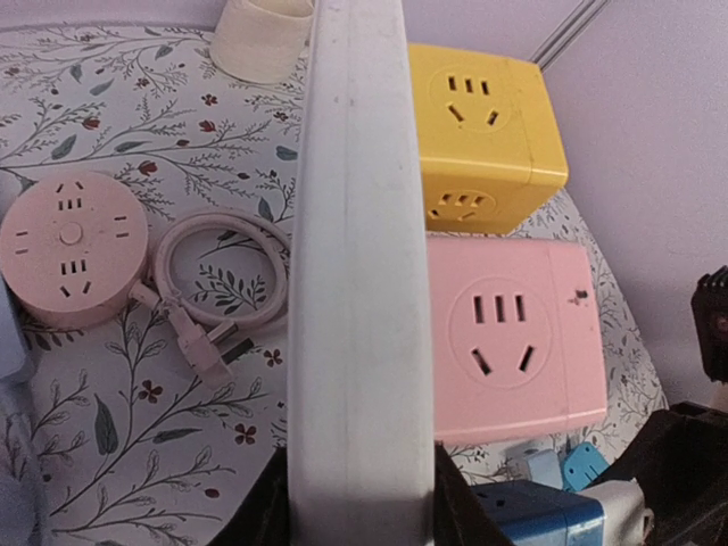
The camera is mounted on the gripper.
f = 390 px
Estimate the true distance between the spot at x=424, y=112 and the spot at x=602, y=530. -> Around 14.6 cm
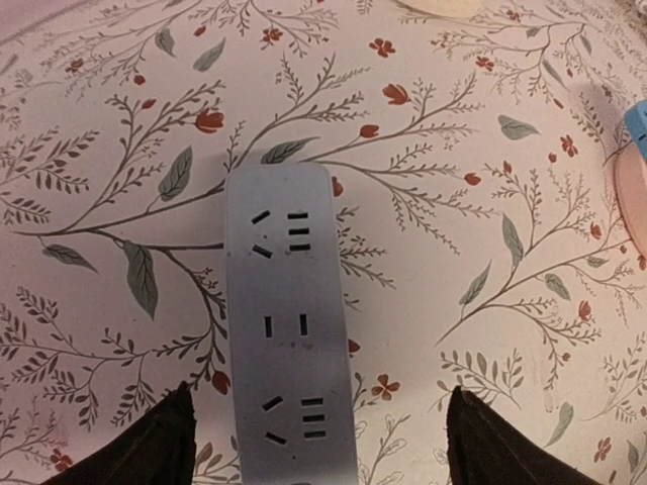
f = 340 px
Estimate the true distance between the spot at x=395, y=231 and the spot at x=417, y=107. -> Around 7.7 cm
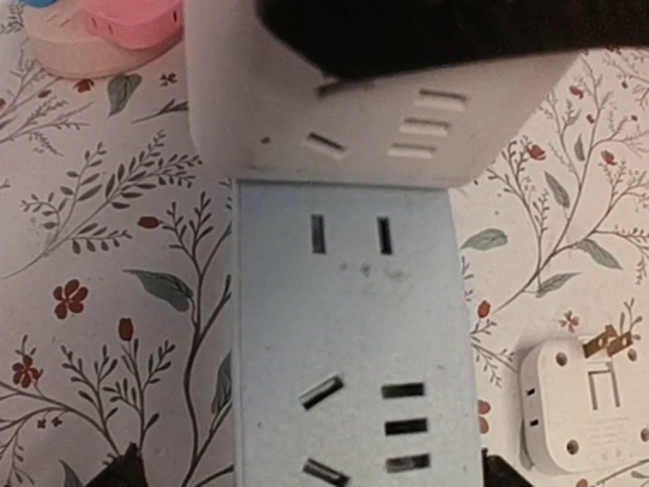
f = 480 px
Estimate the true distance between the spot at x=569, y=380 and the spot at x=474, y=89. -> Around 15.1 cm
